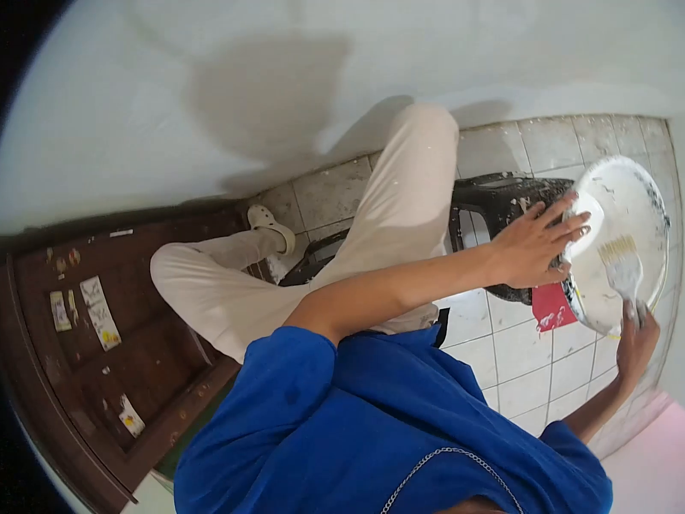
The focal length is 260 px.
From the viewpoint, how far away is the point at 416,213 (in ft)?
1.18

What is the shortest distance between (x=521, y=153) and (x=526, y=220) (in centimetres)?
76.8

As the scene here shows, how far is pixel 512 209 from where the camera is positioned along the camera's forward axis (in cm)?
44.7

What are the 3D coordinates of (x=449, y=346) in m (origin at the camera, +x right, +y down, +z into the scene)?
(0.450, 0.391, 1.022)

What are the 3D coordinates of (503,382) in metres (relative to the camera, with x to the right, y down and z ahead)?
(0.747, 0.620, 0.986)

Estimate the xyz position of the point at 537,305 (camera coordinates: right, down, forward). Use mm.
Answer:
(418, 110, 451)

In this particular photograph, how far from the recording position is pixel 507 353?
954mm

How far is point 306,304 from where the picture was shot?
0.31 metres

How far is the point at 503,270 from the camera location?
0.888 feet

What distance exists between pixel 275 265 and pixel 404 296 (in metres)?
0.90

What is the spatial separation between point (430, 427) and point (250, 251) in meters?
0.67

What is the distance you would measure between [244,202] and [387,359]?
2.895 feet

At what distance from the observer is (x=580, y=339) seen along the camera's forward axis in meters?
0.87

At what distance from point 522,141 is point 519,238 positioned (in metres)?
0.82

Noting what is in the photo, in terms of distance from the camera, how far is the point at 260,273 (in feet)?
3.32

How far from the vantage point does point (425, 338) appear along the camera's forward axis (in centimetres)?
41.4

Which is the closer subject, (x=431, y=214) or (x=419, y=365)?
(x=419, y=365)

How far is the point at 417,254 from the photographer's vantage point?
1.218 ft

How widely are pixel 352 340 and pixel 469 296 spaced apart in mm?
777
